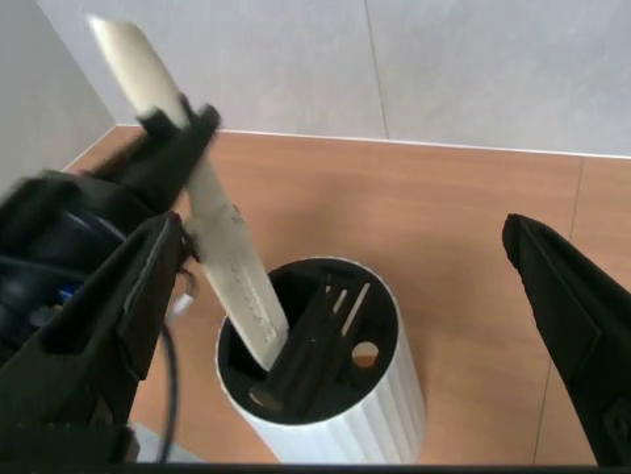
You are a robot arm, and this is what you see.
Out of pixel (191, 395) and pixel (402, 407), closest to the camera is pixel (402, 407).
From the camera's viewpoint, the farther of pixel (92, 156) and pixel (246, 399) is pixel (92, 156).
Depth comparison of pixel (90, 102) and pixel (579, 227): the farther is pixel (90, 102).
